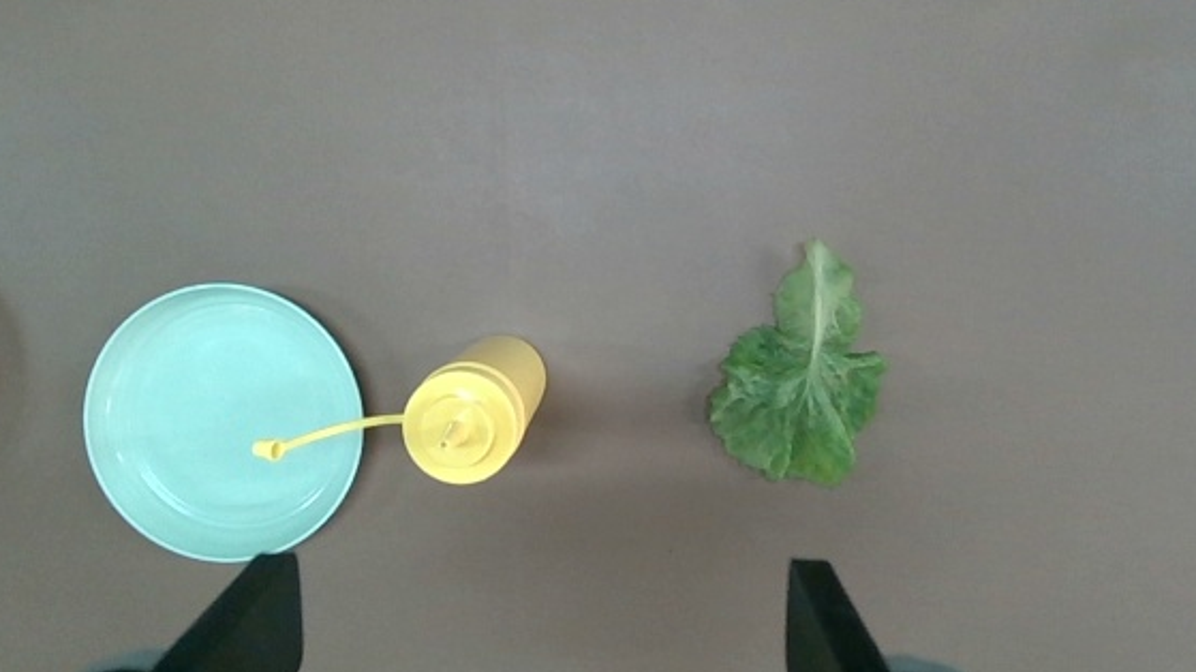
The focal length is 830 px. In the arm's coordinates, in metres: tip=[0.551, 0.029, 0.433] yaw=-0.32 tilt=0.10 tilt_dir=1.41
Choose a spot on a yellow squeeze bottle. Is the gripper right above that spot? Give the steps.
Yellow squeeze bottle: at (469, 409)
Going straight down, the gripper lands at: (596, 352)
Error right in the image ≈ -0.062 m
Error up in the image ≈ -0.012 m
Image right, in the arm's axes = (cos(yaw), sin(yaw)) = (cos(-0.32), sin(-0.32)) = (0.949, -0.315)
Image up, in the arm's axes = (-sin(yaw), cos(yaw)) = (0.315, 0.949)
Move = error right · image right + error up · image up = -0.062 · (0.949, -0.315) + (-0.012) · (0.315, 0.949) = (-0.063, 0.008) m
Target = tip + move = (0.551, 0.029) + (-0.063, 0.008) = (0.488, 0.037) m
Distance to move = √((-0.063)² + 0.008²) = 0.064 m
Lined up (within 0.02 m)? 0.064 ≥ 0.02, so no
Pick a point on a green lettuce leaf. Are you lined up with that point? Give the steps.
Green lettuce leaf: at (794, 403)
Going straight down, the gripper lands at: (596, 352)
Error right in the image ≈ 0.139 m
Error up in the image ≈ -0.035 m
Image right, in the arm's axes = (cos(yaw), sin(yaw)) = (cos(-0.32), sin(-0.32)) = (0.949, -0.315)
Image up, in the arm's axes = (-sin(yaw), cos(yaw)) = (0.315, 0.949)
Move = error right · image right + error up · image up = 0.139 · (0.949, -0.315) + (-0.035) · (0.315, 0.949) = (0.121, -0.077) m
Target = tip + move = (0.551, 0.029) + (0.121, -0.077) = (0.672, -0.048) m
Distance to move = √(0.121² + (-0.077)²) = 0.143 m
Lined up (within 0.02 m)? 0.143 ≥ 0.02, so no
